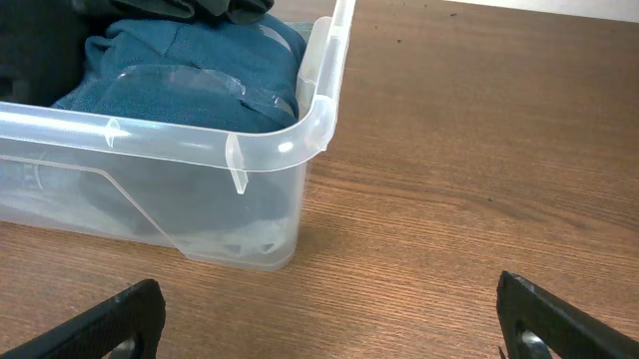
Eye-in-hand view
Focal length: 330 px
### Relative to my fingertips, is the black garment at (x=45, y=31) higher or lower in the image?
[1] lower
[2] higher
2

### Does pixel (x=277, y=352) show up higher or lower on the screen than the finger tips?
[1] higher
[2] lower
2

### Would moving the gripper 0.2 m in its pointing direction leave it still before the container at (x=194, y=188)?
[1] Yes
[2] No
2

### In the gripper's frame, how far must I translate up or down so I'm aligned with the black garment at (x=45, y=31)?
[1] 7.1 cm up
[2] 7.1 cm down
1

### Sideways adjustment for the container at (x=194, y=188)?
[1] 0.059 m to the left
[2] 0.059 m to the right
1

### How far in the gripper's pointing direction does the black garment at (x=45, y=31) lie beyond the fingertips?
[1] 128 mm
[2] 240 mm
1

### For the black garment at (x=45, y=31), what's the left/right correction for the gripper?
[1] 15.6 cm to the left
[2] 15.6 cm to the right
1

